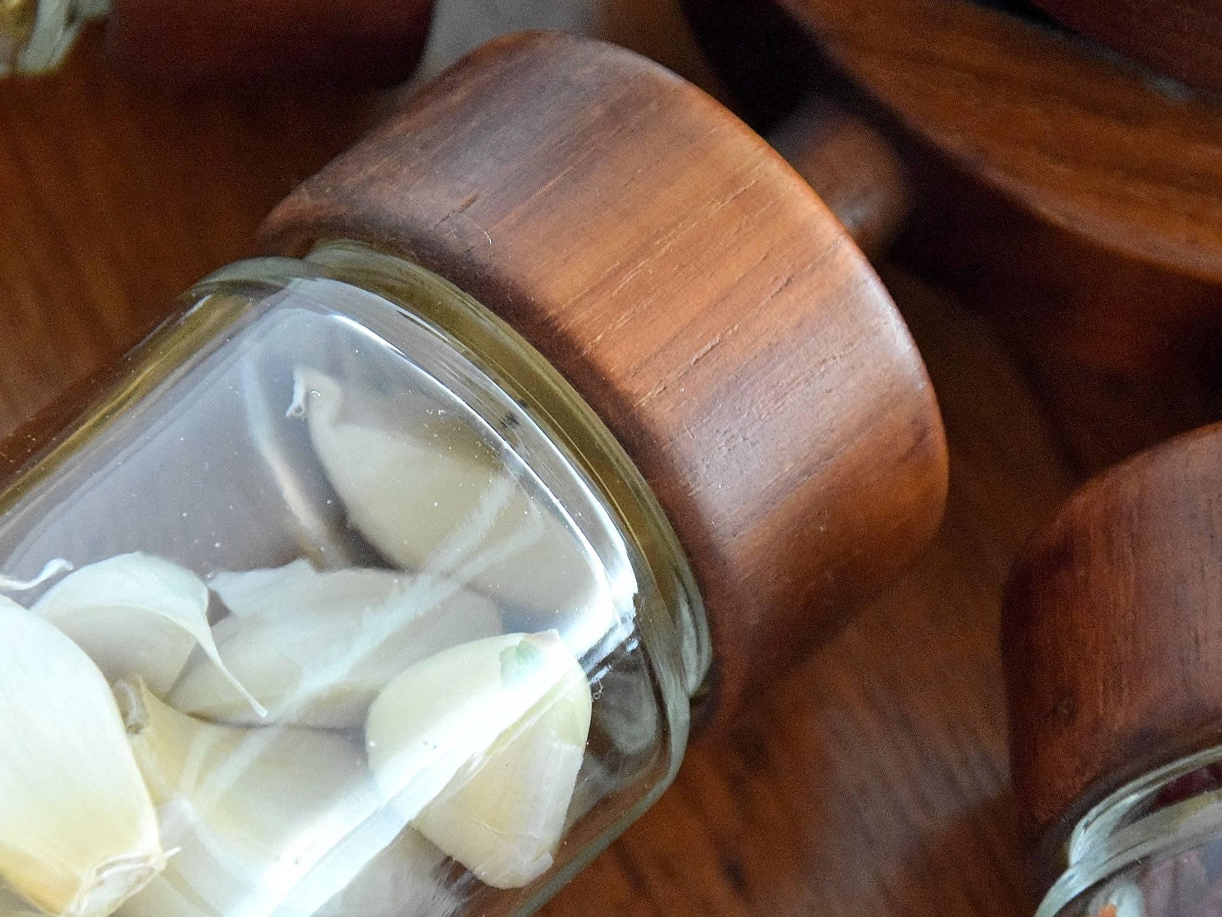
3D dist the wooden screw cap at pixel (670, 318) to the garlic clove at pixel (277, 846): 4.8 centimeters
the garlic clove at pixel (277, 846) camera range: 18.4 centimeters
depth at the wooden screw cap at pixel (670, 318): 19.4 centimeters
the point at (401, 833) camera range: 18.9 centimeters
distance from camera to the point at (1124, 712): 19.1 centimeters
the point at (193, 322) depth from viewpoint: 20.9 centimeters
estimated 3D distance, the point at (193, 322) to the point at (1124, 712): 7.9 centimeters
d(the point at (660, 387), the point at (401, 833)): 3.8 centimeters
